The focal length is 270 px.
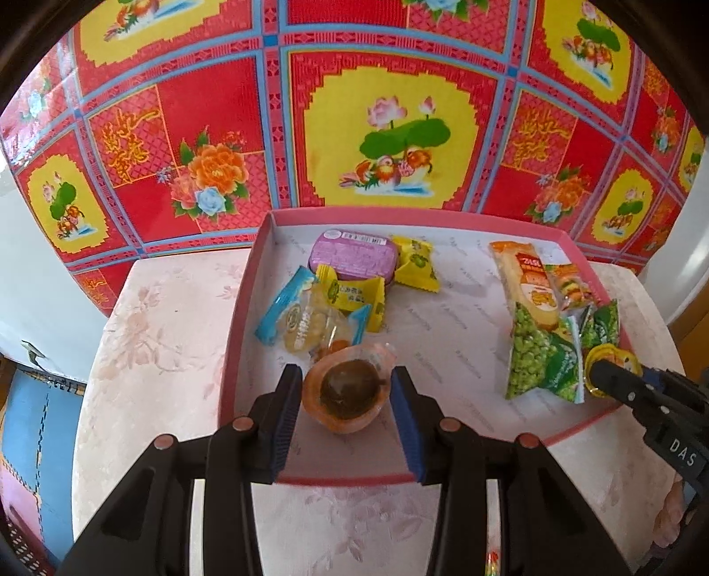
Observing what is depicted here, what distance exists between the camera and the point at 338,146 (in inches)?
5.99

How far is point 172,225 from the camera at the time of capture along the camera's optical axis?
0.183 m

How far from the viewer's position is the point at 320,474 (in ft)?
0.371

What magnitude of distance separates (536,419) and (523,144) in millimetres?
191

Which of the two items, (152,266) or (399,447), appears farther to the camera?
(152,266)

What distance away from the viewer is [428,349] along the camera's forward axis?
0.156 meters

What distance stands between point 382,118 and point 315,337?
136 mm

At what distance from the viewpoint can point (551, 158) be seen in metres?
0.147

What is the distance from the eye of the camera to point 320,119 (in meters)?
0.136

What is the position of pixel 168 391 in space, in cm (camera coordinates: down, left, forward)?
(5.4, 10.6, 13.2)

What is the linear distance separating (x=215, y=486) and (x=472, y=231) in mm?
235

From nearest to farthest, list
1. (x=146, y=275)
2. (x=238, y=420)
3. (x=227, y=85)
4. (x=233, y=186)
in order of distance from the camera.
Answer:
(x=238, y=420)
(x=227, y=85)
(x=233, y=186)
(x=146, y=275)

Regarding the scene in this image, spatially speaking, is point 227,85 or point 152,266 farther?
point 152,266

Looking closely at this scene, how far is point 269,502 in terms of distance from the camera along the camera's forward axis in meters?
0.103

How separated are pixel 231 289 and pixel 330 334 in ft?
0.289

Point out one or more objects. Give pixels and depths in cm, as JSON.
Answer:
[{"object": "shallow pink cardboard tray", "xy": [242, 310], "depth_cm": 13.9}, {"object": "orange jelly cup", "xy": [344, 395], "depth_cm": 11.5}, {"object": "bench", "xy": [146, 337], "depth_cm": 15.2}]

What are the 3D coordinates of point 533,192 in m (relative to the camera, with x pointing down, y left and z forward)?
(-0.094, -0.162, 0.176)

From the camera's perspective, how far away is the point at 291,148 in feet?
0.492
